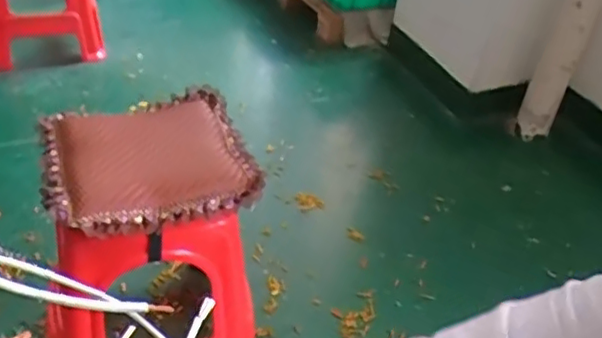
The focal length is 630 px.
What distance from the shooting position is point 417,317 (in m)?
1.433

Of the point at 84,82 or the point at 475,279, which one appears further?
the point at 84,82

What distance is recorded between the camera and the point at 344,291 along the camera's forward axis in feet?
4.926

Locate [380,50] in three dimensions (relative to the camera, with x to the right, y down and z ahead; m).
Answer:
(0.298, -0.445, 2.383)

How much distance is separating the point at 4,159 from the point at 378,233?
103.6 centimetres

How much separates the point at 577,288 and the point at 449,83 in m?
1.796

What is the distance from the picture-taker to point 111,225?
0.921m

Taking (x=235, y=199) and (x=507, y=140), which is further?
(x=507, y=140)

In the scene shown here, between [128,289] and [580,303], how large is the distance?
126.2cm

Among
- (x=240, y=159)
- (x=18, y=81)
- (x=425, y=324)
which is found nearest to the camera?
(x=240, y=159)

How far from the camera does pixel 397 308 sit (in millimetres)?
1451

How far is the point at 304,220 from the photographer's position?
5.527 ft

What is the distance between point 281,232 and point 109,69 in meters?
0.922

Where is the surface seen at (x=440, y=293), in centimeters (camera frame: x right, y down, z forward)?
(32.7, 29.2, 148.7)

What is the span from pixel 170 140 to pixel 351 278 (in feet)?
2.151

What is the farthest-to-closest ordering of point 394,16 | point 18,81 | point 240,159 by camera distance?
point 394,16 → point 18,81 → point 240,159

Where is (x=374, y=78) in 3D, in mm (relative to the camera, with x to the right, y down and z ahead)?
(262, -323, 2268)

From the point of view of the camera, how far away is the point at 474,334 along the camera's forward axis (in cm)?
33.8

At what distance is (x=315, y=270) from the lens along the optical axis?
1.533 m

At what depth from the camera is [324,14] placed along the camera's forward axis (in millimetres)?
2361

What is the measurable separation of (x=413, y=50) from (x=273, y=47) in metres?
0.526

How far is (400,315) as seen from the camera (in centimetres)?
143.5

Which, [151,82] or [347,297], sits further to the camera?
[151,82]
